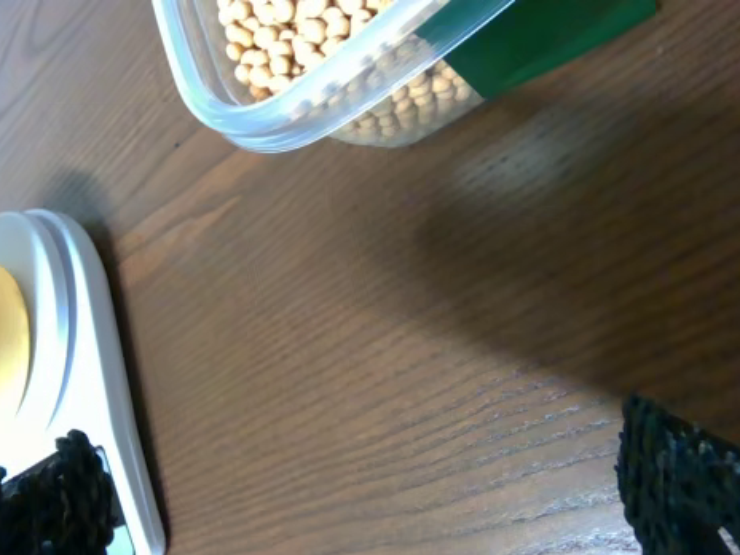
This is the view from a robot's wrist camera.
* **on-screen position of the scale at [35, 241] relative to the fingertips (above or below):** Above.
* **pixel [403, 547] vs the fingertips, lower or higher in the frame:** Lower.
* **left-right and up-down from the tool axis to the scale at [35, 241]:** 16.5 cm to the left, 2.2 cm down.
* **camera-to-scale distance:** 27.3 cm.
